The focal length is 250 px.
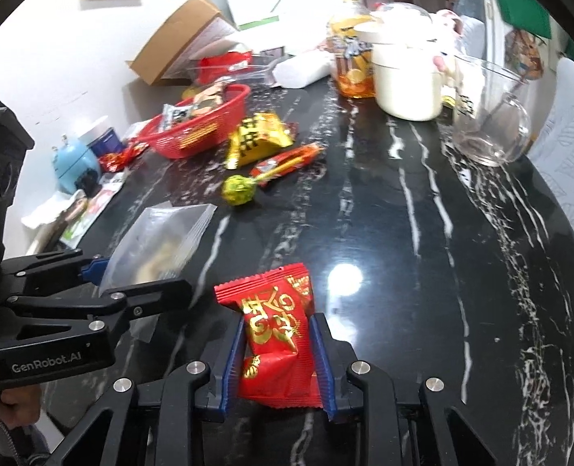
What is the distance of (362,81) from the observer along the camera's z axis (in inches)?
13.17

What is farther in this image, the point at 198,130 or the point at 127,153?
the point at 127,153

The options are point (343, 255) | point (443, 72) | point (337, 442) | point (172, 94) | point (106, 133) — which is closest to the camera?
point (337, 442)

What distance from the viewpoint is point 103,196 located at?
31.8 cm

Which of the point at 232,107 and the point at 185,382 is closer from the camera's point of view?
the point at 185,382

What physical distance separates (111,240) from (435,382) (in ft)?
1.026

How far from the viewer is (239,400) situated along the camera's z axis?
0.113 meters

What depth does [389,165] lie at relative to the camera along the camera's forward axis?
0.224 metres

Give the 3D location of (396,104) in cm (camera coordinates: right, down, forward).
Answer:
(14.2, -16.9, 27.2)

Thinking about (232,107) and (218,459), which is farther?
(232,107)

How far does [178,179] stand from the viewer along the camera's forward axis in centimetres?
28.7

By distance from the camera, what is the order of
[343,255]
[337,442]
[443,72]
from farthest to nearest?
[443,72]
[343,255]
[337,442]

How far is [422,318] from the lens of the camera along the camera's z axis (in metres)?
0.125

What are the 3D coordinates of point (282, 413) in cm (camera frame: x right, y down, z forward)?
(-0.2, 9.3, 10.5)

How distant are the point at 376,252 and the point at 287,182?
0.361 ft

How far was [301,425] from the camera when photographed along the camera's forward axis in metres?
0.099

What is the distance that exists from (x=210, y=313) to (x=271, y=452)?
97 mm

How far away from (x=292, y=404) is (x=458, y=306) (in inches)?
4.43

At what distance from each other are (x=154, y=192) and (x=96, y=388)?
0.237 meters

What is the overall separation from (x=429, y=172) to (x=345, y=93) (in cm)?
23.4

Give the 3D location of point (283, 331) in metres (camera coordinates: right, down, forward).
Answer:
(-0.001, 0.042, 0.101)

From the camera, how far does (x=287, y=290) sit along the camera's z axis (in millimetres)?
123

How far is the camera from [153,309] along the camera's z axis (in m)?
0.111
